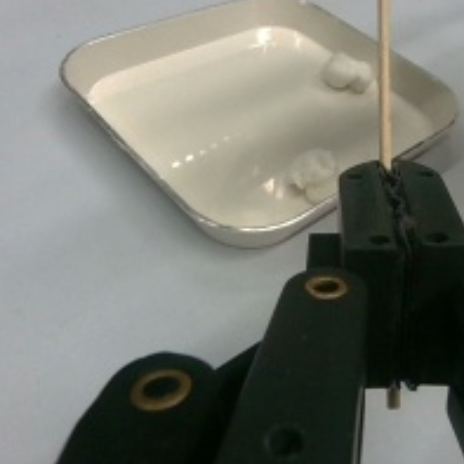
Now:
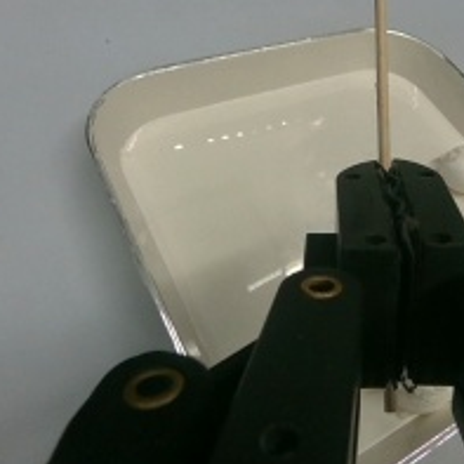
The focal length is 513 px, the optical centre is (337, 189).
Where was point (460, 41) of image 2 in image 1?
[330, 1]
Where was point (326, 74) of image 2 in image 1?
[230, 32]
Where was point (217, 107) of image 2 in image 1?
[153, 62]
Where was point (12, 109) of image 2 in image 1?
[0, 84]
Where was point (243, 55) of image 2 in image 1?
[165, 22]
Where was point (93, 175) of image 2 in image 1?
[71, 113]
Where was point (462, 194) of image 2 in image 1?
[342, 88]
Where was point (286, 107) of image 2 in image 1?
[204, 56]
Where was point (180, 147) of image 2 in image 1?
[131, 89]
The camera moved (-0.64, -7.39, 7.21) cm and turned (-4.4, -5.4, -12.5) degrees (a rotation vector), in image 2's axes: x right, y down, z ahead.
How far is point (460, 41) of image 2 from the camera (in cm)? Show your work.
Same point in image 1: (330, 1)
Lens distortion: small
Without the rotation = (330, 1) rotated by (4.4, 5.4, 12.5) degrees = (426, -38)
Disparity in y = -38 - 41 = -79 px
Pixels from centre = -38 - 189 = -227 px
Depth = (focal length × move down - pixels from centre × move ahead) / disparity = (513 × (-7.39) - (-227) × 7.21) / (-79) = (-3791.07 - (-1636.67)) / (-79) = -2154.4 / (-79) = 27.3 cm
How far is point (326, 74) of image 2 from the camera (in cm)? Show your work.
Same point in image 1: (230, 32)
Lens distortion: small
Without the rotation = (230, 32) rotated by (4.4, 5.4, 12.5) degrees = (318, -24)
Disparity in y = -24 - 74 = -98 px
Pixels from centre = -24 - 189 = -213 px
Depth = (focal length × move down - pixels from centre × move ahead) / disparity = (513 × (-7.39) - (-213) × 7.21) / (-98) = (-3791.07 - (-1535.73)) / (-98) = -2255.34 / (-98) = 23.0 cm
